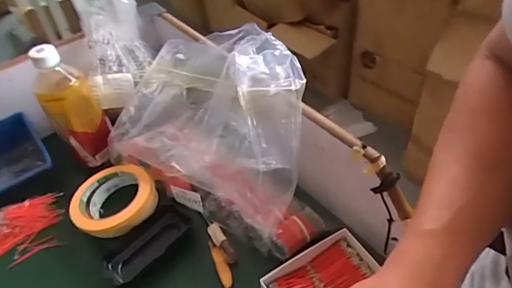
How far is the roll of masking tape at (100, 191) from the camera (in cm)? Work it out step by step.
Edge pixels: (69, 203), (158, 203)
Real span ~ 11.5 cm
Span in pixels = 158 - 69 = 89 px
Focal length ~ 390 px
Distance = focal length * real span / span in pixels = 390 * 11.5 / 89 = 50.4 cm
